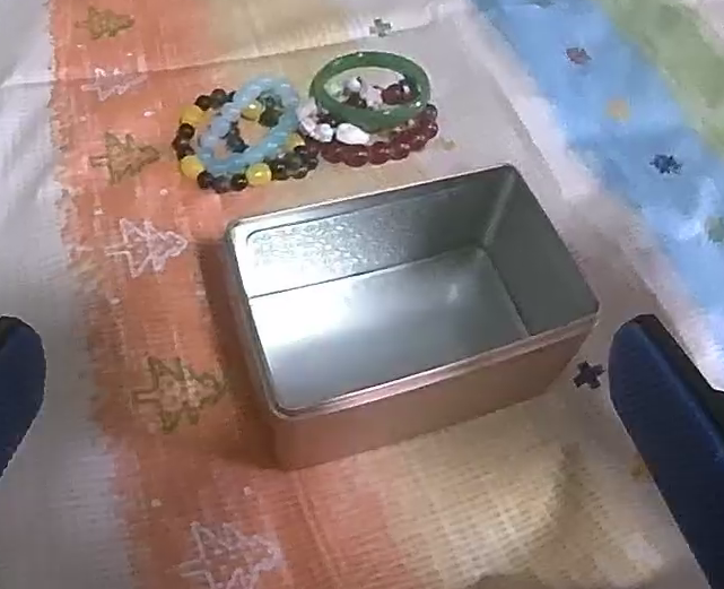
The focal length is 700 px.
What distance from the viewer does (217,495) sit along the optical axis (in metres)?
0.290

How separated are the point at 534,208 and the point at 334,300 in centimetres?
10.6

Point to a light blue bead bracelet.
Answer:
[249, 128]

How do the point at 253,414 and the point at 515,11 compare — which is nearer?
the point at 253,414

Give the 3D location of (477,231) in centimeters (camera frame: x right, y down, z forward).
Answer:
(6.0, -3.2, 35.6)

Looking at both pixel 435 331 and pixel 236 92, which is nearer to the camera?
pixel 435 331

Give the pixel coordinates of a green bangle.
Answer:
(373, 79)

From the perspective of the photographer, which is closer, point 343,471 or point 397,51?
point 343,471

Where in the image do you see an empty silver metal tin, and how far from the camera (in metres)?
(407, 309), 0.349 metres

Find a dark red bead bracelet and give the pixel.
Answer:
(390,147)

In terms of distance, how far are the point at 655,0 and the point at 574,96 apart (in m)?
0.186

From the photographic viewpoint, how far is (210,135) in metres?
0.399

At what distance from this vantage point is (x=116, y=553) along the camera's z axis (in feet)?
0.874

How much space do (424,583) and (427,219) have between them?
0.171 meters

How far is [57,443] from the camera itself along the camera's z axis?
28.6 cm

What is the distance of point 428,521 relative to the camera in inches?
11.67

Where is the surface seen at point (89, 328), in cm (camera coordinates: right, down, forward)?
(-13.0, 2.1, 31.9)

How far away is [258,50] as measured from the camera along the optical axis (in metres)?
0.449

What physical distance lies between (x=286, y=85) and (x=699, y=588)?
0.367 meters

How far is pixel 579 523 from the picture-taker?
0.945ft

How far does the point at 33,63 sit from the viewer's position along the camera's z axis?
41.2 cm
